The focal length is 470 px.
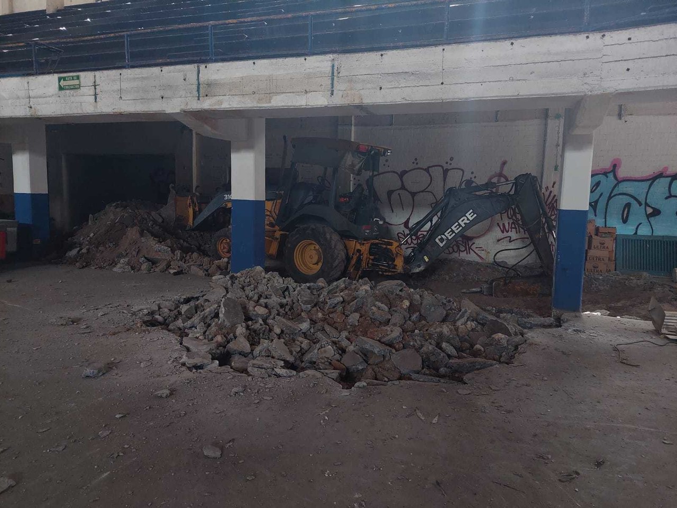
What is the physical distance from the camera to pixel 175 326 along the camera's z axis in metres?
6.03

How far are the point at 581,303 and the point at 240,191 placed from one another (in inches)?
246

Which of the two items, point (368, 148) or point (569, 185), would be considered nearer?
point (569, 185)

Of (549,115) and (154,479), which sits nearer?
(154,479)

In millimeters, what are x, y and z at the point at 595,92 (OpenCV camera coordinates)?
(3103, -1942, 5723)

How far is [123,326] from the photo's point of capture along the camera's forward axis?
6129 millimetres

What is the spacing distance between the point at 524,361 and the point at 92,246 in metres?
9.80

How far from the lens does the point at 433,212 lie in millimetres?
8977

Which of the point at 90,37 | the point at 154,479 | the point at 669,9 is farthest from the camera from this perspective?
the point at 90,37

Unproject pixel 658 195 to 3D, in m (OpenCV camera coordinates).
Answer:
(6.95, -1.27, 10.32)

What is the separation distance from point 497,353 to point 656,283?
20.1 feet

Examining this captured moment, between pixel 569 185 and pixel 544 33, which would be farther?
pixel 569 185

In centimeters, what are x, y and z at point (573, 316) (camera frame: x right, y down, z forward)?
(339, 90, 685)

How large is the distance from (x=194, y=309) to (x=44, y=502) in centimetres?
361

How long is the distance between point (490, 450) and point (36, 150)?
38.5ft

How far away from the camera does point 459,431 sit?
12.1 ft

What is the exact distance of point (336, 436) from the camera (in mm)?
3607

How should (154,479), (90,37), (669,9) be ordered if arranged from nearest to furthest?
(154,479), (669,9), (90,37)

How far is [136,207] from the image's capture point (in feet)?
40.4

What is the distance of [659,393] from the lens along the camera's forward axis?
4402mm

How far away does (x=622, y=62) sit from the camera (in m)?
5.60

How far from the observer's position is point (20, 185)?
36.5 feet

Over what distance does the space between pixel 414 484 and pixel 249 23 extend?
819cm
